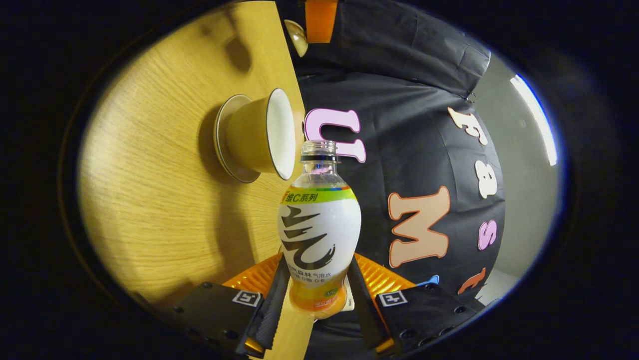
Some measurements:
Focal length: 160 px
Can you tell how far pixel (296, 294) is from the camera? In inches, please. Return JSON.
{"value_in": 3.8}

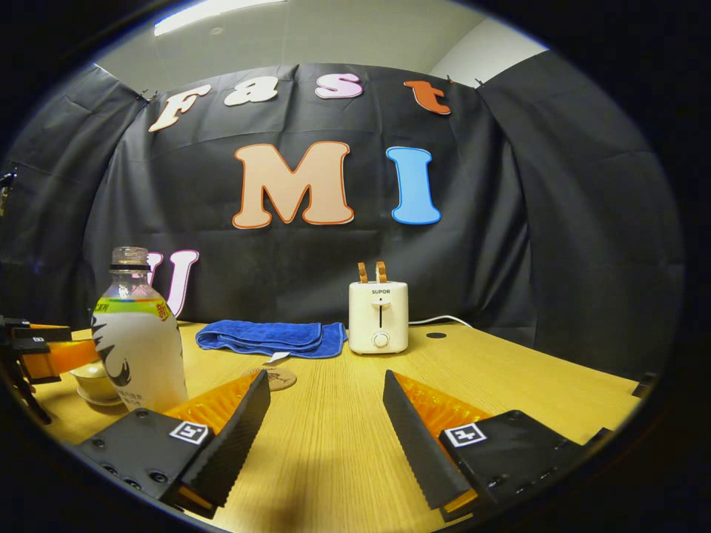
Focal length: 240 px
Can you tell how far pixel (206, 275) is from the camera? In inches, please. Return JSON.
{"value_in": 21.3}

